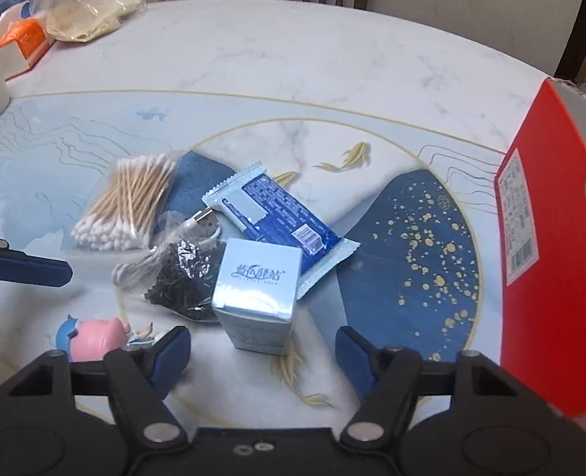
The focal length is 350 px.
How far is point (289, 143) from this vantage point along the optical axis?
0.251m

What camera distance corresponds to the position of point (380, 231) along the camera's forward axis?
0.703 ft

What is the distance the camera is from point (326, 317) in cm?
18.6

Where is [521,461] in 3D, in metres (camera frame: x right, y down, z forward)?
(0.041, 0.038, 0.041)

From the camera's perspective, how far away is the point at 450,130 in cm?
26.8

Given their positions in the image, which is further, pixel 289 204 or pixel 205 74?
pixel 205 74

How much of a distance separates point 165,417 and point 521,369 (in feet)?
0.555

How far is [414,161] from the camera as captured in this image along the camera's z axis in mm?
247

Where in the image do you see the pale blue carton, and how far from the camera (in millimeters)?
[256,294], 121 millimeters

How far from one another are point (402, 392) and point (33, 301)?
22.4cm

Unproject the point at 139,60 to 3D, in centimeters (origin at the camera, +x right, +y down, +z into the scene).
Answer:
(-16.4, -19.8, 31.4)

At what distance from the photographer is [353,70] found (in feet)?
1.009

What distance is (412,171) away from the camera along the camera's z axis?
24.1cm

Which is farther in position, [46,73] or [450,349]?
[46,73]

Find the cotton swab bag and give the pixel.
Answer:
[124,206]

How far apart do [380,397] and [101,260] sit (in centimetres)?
19.2

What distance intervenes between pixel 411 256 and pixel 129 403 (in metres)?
0.184

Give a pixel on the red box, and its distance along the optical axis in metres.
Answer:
(560, 269), 0.132 metres

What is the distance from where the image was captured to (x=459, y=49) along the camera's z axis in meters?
0.366
